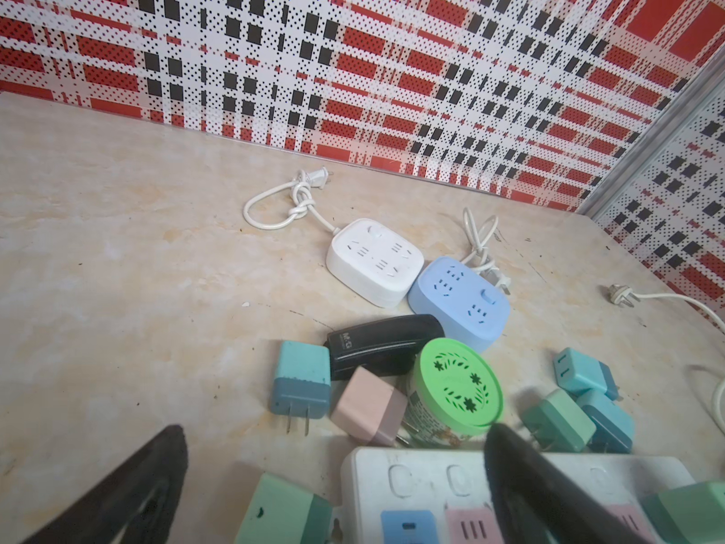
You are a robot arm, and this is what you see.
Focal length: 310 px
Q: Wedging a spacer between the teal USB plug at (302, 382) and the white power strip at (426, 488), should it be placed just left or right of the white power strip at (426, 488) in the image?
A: left
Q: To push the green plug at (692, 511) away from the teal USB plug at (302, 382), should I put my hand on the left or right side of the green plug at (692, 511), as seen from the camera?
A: left
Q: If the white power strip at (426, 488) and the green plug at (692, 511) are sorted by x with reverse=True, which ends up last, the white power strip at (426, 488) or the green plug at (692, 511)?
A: the white power strip
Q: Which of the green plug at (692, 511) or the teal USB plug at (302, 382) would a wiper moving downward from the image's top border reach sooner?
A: the teal USB plug
